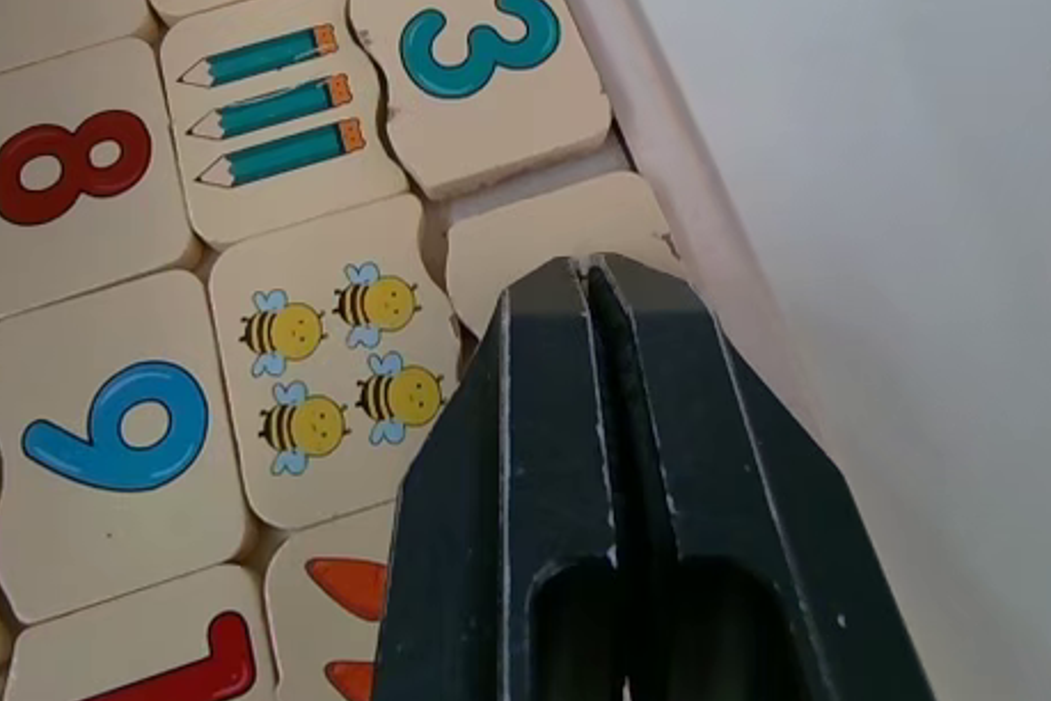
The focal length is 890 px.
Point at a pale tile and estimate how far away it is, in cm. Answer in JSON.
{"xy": [552, 225], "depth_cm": 10.9}
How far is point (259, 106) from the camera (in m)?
0.117
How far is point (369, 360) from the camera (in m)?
0.104
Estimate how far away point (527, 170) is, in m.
0.114
